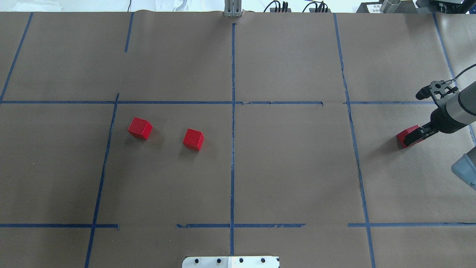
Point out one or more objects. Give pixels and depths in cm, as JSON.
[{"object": "aluminium frame post", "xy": [232, 8], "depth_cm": 99.3}]
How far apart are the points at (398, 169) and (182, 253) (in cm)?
70.5
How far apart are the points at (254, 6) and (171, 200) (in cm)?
92.7
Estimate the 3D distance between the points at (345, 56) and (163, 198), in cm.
81.5
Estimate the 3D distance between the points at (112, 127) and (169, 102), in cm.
20.3
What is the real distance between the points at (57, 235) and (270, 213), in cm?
61.3
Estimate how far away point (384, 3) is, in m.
1.08
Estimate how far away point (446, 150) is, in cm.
84.8
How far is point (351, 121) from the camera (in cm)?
87.7
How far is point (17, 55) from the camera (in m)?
0.95
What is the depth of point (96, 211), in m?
0.77
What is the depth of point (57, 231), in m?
0.74
